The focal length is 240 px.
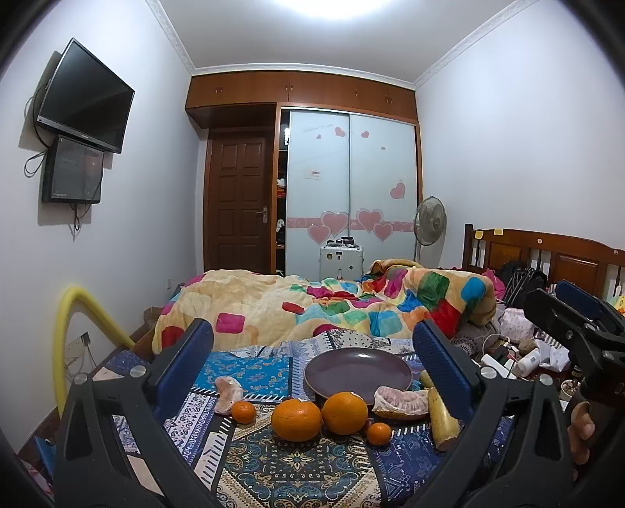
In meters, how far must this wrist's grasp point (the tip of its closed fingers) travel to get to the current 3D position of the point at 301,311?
0.73

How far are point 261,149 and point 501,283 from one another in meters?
2.77

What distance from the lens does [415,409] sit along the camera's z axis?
267 millimetres

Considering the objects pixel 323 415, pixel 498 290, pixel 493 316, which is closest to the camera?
pixel 323 415

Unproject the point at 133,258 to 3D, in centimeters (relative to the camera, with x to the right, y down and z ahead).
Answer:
(-128.8, 4.7, 136.4)

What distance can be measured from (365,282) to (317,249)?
40.81 inches

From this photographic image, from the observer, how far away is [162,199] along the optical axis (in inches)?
71.38

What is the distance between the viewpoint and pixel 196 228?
2722 mm

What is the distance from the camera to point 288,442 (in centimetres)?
24.0

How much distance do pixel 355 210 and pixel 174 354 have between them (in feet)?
7.64

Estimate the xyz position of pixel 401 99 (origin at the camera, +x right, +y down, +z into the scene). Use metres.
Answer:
(1.006, -1.737, 2.194)

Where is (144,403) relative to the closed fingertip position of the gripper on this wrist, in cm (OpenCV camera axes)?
(-4.9, 1.0, -8.4)

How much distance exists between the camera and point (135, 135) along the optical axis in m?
1.21

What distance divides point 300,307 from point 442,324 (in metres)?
0.52

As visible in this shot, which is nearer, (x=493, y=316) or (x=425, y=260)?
(x=493, y=316)

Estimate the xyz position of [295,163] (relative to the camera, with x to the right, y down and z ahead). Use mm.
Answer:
(-175, -853, 2220)

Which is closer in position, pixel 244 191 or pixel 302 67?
pixel 302 67

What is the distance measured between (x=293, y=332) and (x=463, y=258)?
160.8 centimetres

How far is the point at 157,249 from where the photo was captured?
175.3cm

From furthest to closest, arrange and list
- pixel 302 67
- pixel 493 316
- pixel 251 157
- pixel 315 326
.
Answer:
pixel 251 157, pixel 302 67, pixel 493 316, pixel 315 326

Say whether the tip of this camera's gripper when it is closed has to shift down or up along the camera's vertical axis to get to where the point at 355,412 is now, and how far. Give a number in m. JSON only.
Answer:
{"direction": "down", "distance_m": 0.167}

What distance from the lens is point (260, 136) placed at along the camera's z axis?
2.67 m

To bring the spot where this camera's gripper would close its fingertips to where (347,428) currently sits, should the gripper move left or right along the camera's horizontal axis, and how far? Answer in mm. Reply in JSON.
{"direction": "right", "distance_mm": 44}

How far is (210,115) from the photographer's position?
7.221 ft

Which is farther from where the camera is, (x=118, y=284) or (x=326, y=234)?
(x=326, y=234)

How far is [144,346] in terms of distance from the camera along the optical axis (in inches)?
23.22

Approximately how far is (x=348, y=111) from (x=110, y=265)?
2458 millimetres
